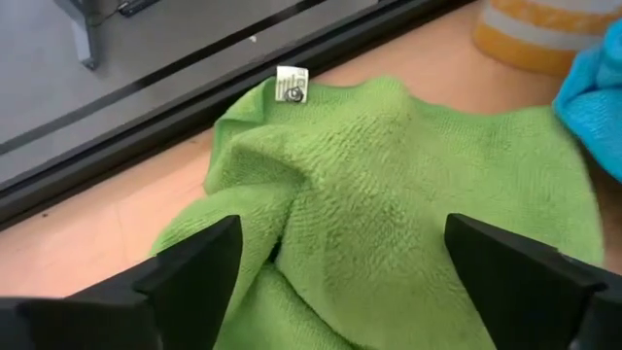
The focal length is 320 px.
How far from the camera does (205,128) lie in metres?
0.23

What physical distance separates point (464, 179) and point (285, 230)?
0.287 ft

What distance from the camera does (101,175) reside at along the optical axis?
223 mm

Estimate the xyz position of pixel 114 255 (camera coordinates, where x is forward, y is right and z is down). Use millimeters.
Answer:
(196, -125, 48)

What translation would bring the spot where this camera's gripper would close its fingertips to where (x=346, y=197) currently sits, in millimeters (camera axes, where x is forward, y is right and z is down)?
(4, 2, -12)

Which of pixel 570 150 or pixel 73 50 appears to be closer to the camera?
pixel 570 150

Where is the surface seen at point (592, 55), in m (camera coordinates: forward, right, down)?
(0.150, 0.135, -0.059)

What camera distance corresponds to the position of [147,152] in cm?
22.6

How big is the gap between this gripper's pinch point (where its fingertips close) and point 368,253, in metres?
0.01

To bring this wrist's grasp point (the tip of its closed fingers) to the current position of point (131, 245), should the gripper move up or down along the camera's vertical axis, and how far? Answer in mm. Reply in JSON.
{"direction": "down", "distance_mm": 23}

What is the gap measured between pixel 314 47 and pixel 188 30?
1.60 meters

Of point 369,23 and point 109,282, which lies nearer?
point 109,282

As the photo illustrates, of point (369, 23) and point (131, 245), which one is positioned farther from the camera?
point (369, 23)

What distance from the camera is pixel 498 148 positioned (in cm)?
16.0

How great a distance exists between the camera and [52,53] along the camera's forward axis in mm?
1651

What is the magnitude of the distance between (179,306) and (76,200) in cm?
20.2

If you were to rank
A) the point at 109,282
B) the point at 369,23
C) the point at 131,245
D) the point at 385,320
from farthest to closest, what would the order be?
the point at 369,23 → the point at 131,245 → the point at 385,320 → the point at 109,282

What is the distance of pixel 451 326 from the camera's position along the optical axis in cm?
11.3

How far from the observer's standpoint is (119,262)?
0.634 feet

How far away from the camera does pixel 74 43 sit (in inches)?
65.43

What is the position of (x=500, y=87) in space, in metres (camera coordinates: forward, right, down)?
(0.204, 0.122, -0.059)

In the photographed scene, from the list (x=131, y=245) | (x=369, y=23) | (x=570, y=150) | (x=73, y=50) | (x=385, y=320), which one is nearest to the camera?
(x=385, y=320)

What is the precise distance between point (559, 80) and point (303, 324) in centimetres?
21.4

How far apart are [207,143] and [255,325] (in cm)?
13.3

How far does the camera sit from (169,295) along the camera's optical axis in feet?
0.21

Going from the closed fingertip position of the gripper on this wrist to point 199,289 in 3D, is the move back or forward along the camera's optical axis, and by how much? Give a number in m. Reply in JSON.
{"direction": "back", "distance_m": 0.032}

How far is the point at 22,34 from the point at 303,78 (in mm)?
2373
